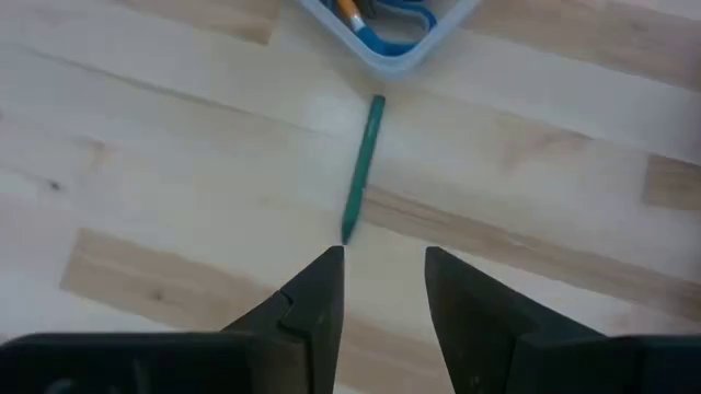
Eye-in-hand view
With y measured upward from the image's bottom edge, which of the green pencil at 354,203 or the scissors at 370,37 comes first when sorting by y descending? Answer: the scissors
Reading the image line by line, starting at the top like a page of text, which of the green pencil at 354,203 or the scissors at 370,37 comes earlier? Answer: the scissors
